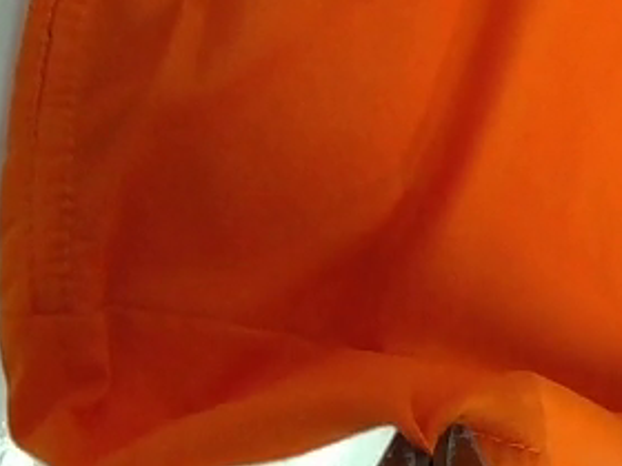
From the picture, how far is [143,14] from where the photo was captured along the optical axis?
0.752 feet

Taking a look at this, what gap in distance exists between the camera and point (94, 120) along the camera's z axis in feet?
0.756

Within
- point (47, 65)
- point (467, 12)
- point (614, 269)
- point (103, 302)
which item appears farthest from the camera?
point (614, 269)

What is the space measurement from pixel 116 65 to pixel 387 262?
10.3 cm

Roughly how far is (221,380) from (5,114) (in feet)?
0.288

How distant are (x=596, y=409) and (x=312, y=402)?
145 mm

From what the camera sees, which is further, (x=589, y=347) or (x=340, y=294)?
(x=589, y=347)

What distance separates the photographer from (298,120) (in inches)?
10.15

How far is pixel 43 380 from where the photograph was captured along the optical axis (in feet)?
0.750

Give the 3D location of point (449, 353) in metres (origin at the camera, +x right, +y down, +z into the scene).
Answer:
(0.049, 0.042, 0.301)

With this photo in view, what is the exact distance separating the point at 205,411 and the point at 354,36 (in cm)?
11.4

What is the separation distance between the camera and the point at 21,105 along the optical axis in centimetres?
22.1

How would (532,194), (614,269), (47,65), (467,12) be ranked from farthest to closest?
(614,269) > (532,194) > (467,12) > (47,65)

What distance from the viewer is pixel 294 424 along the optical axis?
23.2cm

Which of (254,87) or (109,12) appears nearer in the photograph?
(109,12)

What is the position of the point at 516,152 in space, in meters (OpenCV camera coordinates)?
(0.069, -0.027, 0.291)

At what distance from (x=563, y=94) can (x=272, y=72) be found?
0.106 m

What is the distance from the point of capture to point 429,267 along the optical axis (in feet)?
0.944

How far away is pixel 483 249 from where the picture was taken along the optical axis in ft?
0.964

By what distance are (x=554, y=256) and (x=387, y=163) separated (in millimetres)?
80

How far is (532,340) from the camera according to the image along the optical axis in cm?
31.6

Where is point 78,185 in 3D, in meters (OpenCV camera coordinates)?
(-0.057, -0.011, 0.232)
